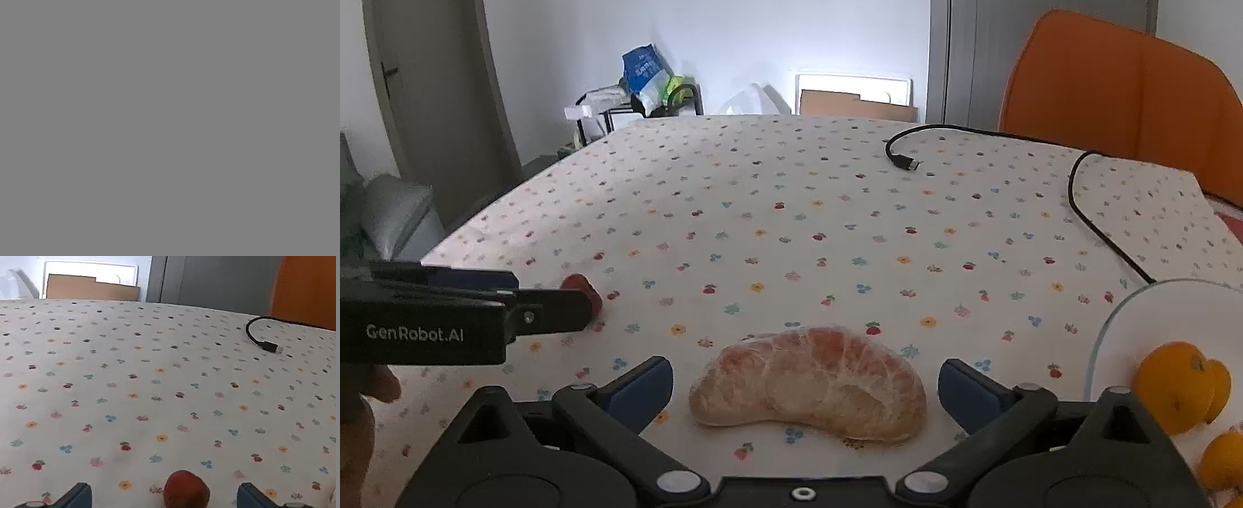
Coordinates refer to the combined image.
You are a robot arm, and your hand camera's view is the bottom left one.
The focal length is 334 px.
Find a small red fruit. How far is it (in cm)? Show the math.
Pixel: (186, 494)
Edges: (163, 490), (209, 498)
Apparent size = √((209 - 163)² + (498 - 490)²) = 47 px
Physical size ≈ 2.4 cm
Distance = focal length · physical size / apparent size = 334 · 2.4 / 47 = 17.1 cm
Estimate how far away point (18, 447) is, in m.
0.192
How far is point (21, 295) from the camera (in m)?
1.304
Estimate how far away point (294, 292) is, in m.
0.594
